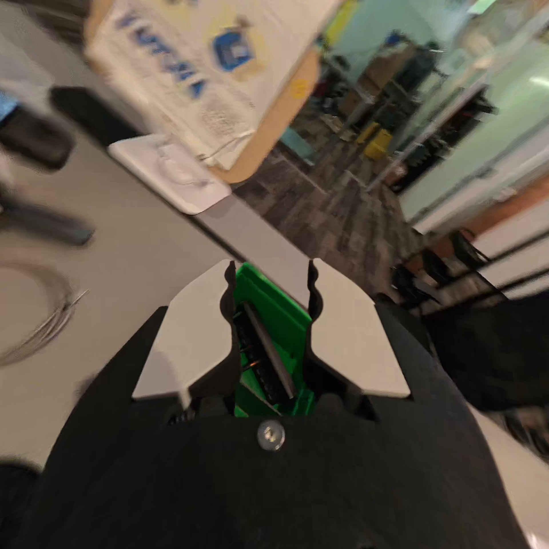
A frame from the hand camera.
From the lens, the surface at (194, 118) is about 38.3 centimetres away.
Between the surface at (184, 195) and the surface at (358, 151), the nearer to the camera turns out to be the surface at (184, 195).
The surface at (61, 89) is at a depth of 48.9 centimetres.
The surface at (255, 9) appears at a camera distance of 32.1 centimetres.
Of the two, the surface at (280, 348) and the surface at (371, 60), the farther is the surface at (371, 60).
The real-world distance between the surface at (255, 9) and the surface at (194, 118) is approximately 16.6 centimetres.
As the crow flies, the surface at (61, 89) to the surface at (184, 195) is 33.3 centimetres.
